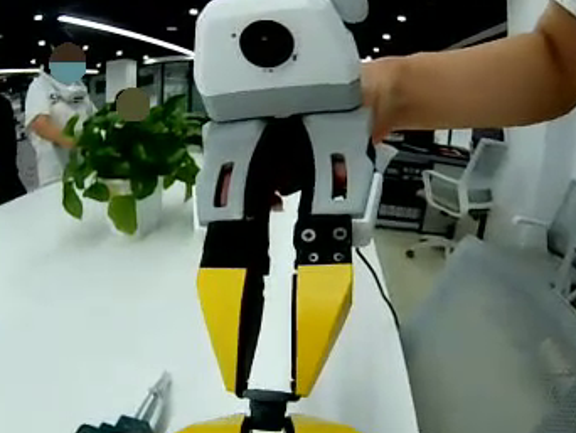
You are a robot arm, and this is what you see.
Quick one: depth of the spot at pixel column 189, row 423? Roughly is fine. Roughly 285 millimeters
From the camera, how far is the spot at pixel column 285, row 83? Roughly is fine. Roughly 150 millimeters
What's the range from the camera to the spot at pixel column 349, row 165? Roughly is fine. Roughly 149 millimeters
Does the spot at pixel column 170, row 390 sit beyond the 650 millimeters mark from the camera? No
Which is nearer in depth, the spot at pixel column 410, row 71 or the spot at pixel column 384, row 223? The spot at pixel column 410, row 71
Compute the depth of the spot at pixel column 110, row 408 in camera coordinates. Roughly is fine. Roughly 284 millimeters
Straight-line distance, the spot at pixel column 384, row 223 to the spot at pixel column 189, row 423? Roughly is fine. Roughly 2904 millimeters
